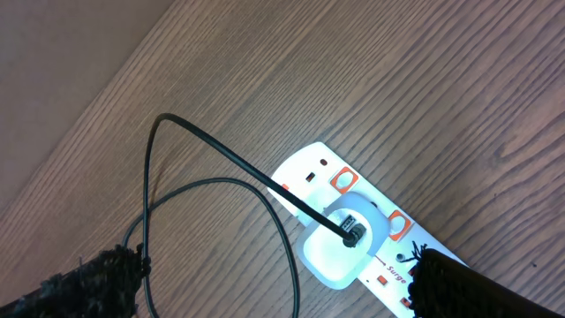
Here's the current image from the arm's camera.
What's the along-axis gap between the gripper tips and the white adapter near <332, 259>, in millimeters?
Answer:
That'd be 86 millimeters.
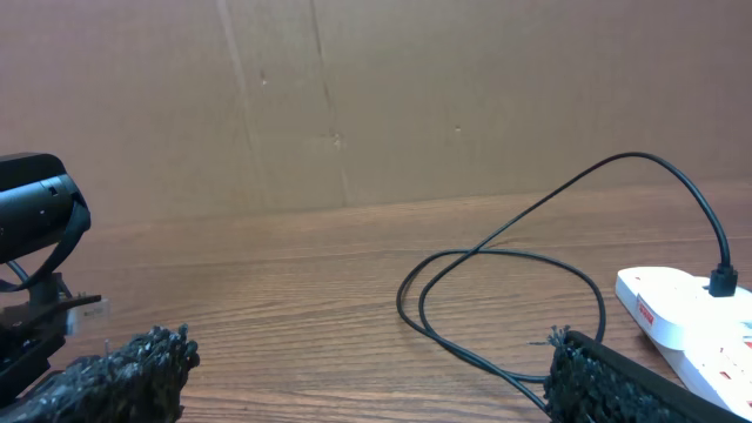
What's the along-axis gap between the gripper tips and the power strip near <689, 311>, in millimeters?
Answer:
That'd be 140 millimeters.
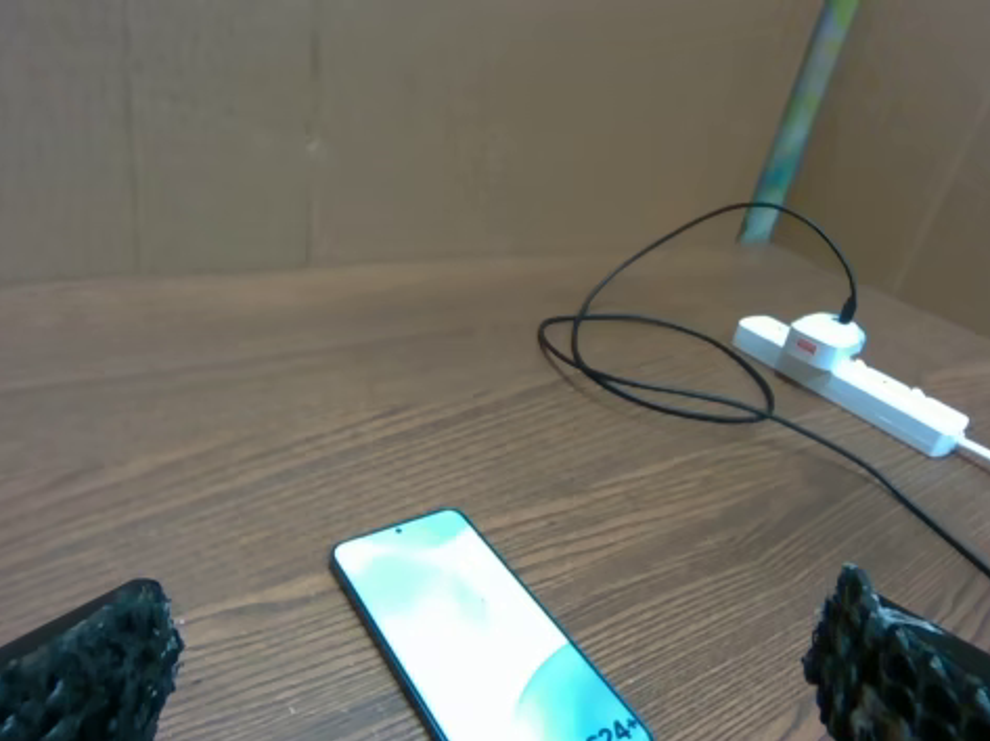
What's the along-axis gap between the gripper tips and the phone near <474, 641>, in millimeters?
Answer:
That'd be 146 millimeters.
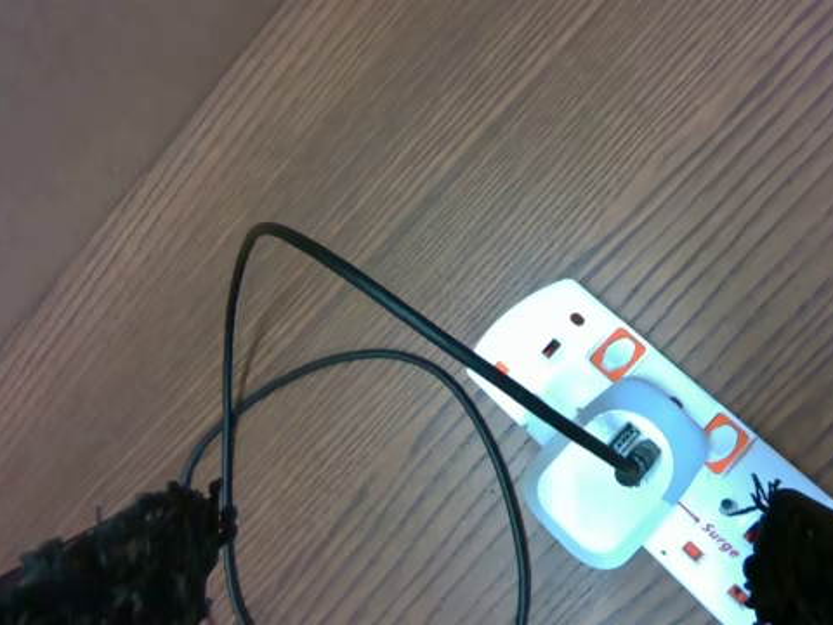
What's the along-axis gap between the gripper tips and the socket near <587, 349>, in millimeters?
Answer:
That'd be 146 millimeters.
